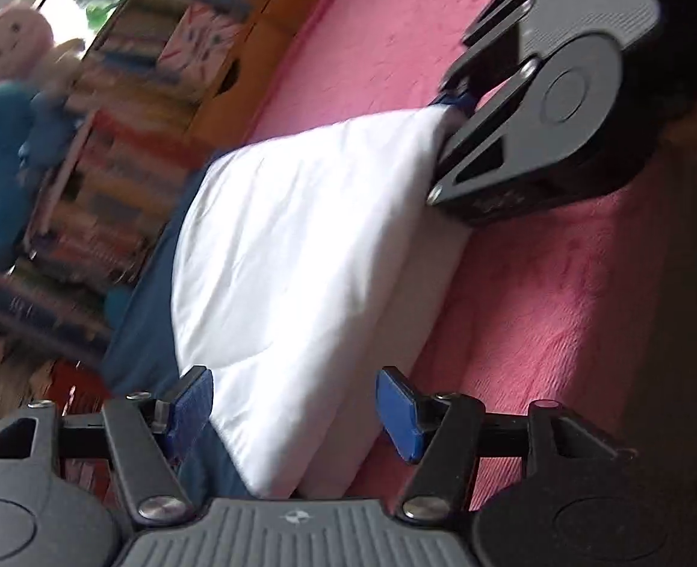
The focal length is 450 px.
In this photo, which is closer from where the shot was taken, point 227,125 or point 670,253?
point 670,253

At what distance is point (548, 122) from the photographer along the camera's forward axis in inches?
4.08

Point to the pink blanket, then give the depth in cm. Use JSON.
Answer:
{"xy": [569, 300], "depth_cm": 14.0}

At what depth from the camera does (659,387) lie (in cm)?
10.4

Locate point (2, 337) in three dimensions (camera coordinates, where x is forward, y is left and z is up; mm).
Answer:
(494, 484, -82)

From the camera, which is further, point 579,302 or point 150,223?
point 150,223

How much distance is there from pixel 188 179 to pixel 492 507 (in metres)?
0.67

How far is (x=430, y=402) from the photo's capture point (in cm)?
10.7

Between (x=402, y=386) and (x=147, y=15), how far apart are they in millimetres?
749

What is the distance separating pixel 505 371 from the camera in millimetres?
150

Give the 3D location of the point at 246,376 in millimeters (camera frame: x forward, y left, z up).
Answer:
(200, 46, -43)

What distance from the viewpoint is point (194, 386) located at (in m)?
0.12

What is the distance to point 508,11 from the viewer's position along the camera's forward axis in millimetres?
153

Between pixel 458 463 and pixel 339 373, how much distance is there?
0.290 ft

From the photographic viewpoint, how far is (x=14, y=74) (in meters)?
0.53

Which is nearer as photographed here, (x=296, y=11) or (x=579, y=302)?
(x=579, y=302)

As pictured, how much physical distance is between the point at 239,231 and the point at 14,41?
2.114 ft

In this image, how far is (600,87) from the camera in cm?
8.6
